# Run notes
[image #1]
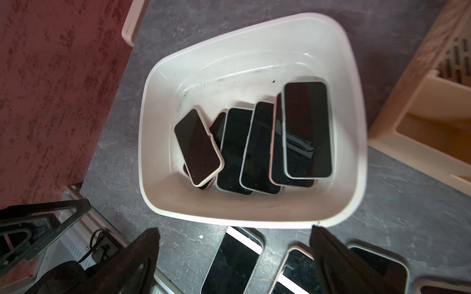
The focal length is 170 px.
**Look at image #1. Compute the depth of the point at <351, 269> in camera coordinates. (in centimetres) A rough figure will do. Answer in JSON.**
{"value_cm": 7}

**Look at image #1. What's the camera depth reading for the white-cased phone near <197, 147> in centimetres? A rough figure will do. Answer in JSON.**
{"value_cm": 33}

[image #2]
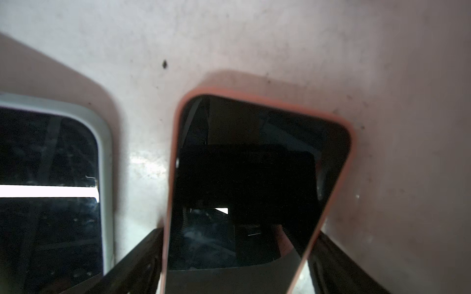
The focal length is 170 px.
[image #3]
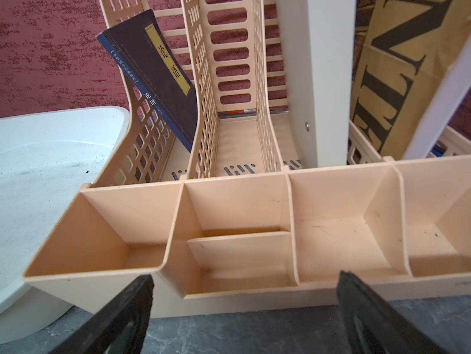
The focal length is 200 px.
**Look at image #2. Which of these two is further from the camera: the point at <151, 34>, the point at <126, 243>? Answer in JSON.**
{"value": "point at <126, 243>"}

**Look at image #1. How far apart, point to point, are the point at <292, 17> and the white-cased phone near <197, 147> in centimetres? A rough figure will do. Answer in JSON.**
{"value_cm": 26}

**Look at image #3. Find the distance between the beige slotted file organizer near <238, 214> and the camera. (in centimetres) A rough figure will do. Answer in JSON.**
{"value_cm": 18}

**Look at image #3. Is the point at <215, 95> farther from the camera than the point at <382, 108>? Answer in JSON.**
{"value": true}

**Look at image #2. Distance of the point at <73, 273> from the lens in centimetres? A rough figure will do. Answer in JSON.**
{"value_cm": 9}

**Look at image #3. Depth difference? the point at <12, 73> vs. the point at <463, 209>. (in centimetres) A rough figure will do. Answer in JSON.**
{"value_cm": 28}

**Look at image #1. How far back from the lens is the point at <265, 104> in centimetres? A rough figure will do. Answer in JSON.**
{"value_cm": 31}

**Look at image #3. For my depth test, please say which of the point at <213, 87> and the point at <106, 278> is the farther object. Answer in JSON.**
{"value": "point at <213, 87>"}

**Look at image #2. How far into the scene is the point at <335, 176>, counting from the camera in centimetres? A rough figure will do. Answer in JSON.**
{"value_cm": 8}

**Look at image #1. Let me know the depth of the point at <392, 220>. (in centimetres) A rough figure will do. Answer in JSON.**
{"value_cm": 24}

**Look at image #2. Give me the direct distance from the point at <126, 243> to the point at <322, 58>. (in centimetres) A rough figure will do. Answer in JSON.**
{"value_cm": 14}

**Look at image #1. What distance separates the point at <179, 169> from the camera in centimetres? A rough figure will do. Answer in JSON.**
{"value_cm": 38}

